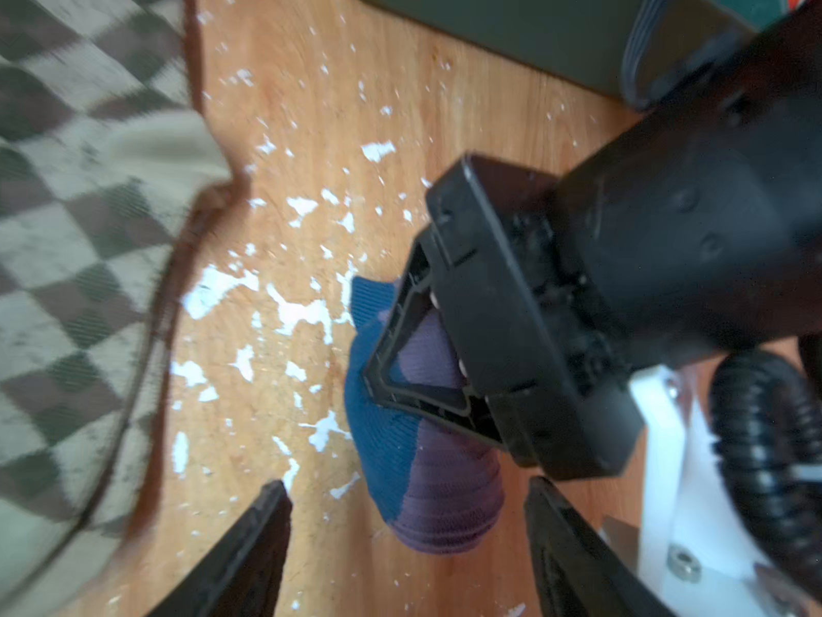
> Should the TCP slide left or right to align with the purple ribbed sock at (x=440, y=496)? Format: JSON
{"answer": "right"}
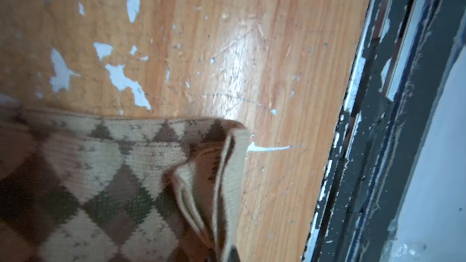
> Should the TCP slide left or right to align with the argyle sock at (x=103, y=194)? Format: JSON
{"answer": "left"}
